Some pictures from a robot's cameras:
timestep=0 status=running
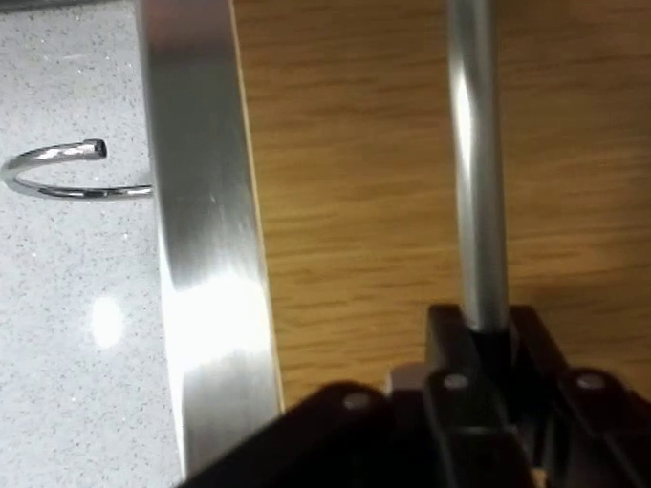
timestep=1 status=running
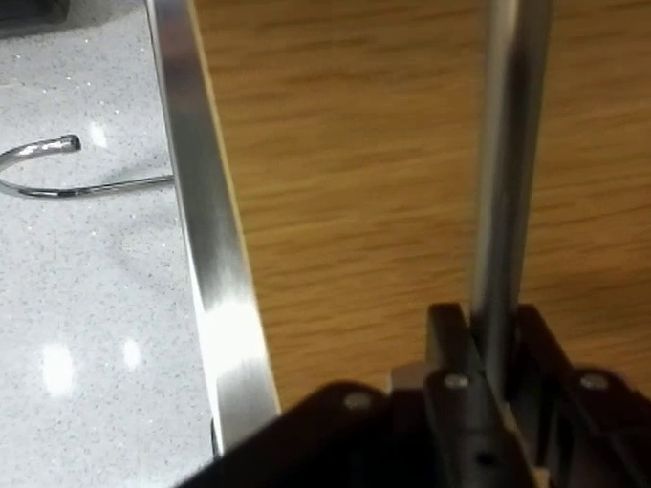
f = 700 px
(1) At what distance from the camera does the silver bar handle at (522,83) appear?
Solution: Approx. 0.138 metres.
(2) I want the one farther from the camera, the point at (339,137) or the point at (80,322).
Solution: The point at (80,322).
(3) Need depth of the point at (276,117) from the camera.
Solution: Approx. 0.172 metres.
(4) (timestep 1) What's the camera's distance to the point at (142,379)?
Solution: Approx. 1.098 metres.
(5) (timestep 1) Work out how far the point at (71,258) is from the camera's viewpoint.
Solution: Approx. 1.103 metres.
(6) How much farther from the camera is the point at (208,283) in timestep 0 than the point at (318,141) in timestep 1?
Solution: 0.050 metres.
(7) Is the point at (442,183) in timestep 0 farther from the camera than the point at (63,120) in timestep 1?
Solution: No.
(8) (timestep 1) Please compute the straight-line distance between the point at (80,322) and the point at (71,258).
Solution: Approx. 0.100 metres.
